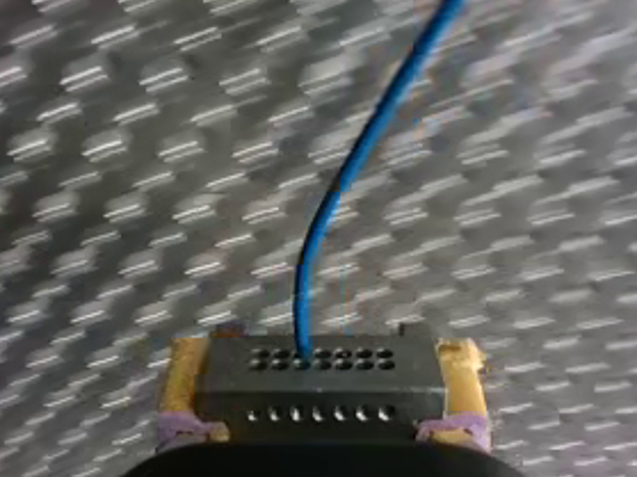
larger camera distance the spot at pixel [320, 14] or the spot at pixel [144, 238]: the spot at pixel [144, 238]
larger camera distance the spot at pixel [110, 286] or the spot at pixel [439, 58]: the spot at pixel [110, 286]
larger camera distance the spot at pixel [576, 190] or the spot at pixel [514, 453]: the spot at pixel [514, 453]
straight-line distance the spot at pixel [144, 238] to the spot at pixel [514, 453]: 154 millimeters
